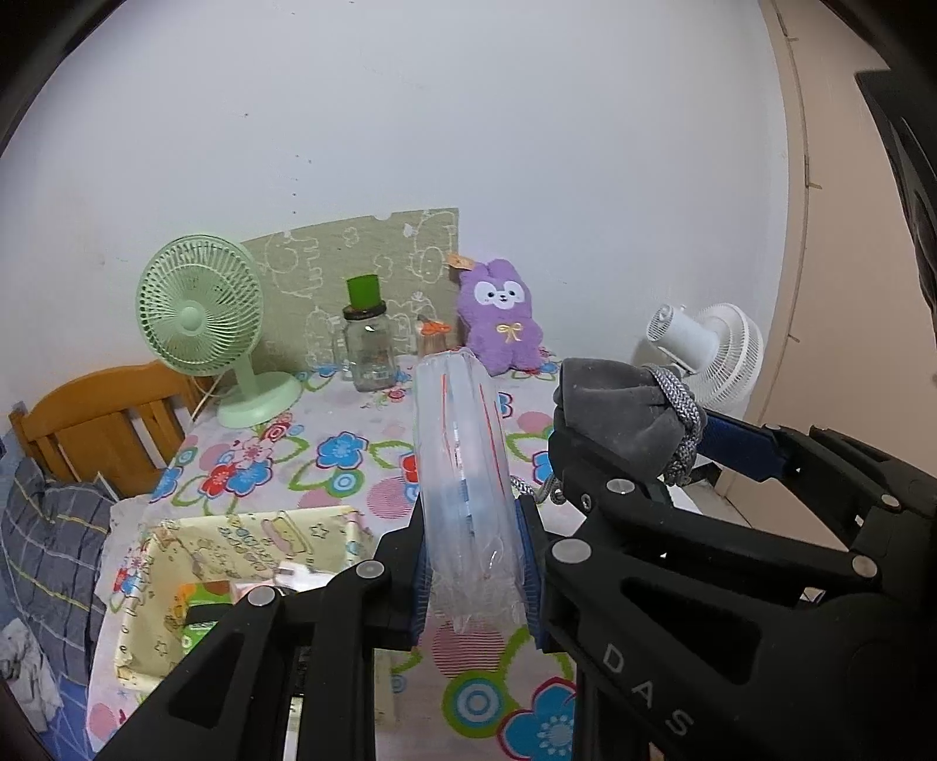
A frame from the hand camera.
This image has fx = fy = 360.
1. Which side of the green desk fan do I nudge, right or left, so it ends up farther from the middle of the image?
right
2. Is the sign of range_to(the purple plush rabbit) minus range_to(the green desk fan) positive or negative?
positive
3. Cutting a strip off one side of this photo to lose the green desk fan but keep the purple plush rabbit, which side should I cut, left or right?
left
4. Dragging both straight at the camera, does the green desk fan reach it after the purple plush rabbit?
no
